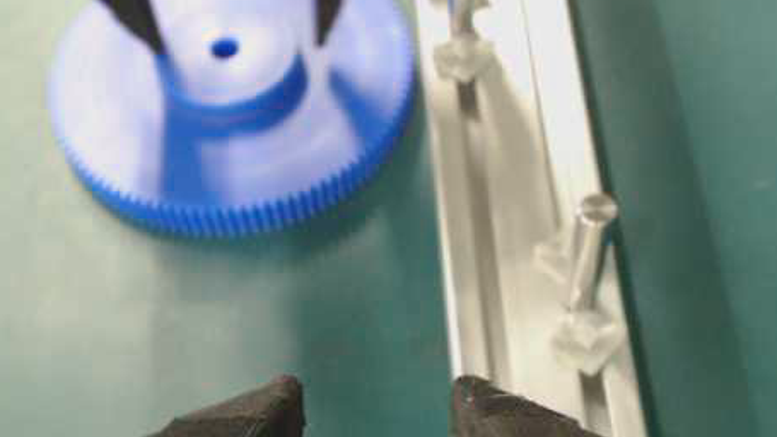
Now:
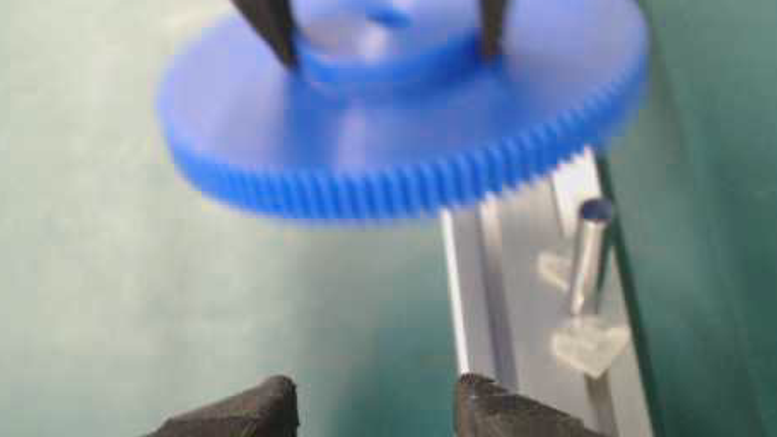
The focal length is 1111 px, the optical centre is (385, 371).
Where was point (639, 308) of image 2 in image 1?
[634, 303]
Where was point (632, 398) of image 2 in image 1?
[626, 396]
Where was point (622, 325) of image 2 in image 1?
[618, 322]
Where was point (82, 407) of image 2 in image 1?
[68, 395]
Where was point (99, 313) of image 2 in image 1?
[86, 298]
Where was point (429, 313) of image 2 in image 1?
[422, 304]
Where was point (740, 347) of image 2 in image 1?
[735, 344]
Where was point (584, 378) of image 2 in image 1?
[579, 375]
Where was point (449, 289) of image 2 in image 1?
[443, 280]
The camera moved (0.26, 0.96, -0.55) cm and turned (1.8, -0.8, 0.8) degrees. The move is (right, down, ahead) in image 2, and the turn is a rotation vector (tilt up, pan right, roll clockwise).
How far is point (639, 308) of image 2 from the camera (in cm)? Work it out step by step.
Match in image 1: (634, 303)
Lens distortion: small
Corrected for the turn = (634, 303) rotated by (-1.8, 0.8, -0.8) degrees = (649, 334)
Parallax in y = 334 - 308 = 26 px
Pixels from centre = 334 - 371 = -37 px
Depth = (focal length × move down - pixels from centre × move ahead) / parallax = (1111 × 0.96 - (-37) × (-0.55)) / 26 = (1066.56 - 20.35) / 26 = 1046.21 / 26 = 40.2 cm
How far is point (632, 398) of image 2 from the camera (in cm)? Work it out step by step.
Match in image 1: (626, 396)
Lens distortion: small
Corrected for the turn = (626, 396) rotated by (-1.8, 0.8, -0.8) degrees = (643, 428)
Parallax in y = 428 - 398 = 30 px
Pixels from centre = 428 - 371 = 57 px
Depth = (focal length × move down - pixels from centre × move ahead) / parallax = (1111 × 0.96 - 57 × (-0.55)) / 30 = (1066.56 - (-31.35)) / 30 = 1097.91 / 30 = 36.6 cm
